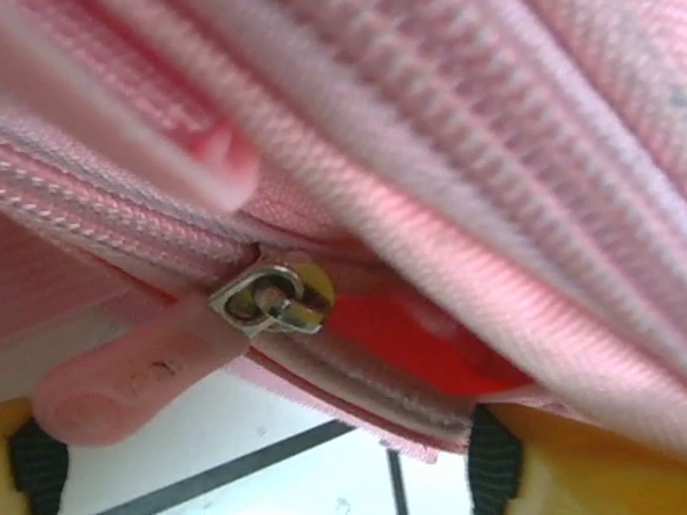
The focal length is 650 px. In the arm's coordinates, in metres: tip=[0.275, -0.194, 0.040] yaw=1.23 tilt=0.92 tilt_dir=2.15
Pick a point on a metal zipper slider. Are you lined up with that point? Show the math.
Metal zipper slider: at (269, 298)
Where the gripper would land, going straight down: (159, 415)
Gap right in the picture: about -0.009 m, ignoring height (the point only appears right of the landing spot because of the viewpoint)
Gap up in the picture: about 0.019 m
Picture right, in the arm's axes = (cos(yaw), sin(yaw)) = (cos(1.23), sin(1.23)) = (0.334, 0.942)
Picture up, in the arm's axes = (-sin(yaw), cos(yaw)) = (-0.942, 0.334)
Move = gap right * picture right + gap up * picture up = -0.009 * (0.334, 0.942) + 0.019 * (-0.942, 0.334) = (-0.021, -0.002) m
New position = tip + move = (0.275, -0.194) + (-0.021, -0.002) = (0.254, -0.196) m
Distance to move = sqrt((-0.021)^2 + (-0.002)^2) = 0.021 m
Lined up (within 0.02 m)? 0.021 >= 0.02, so no
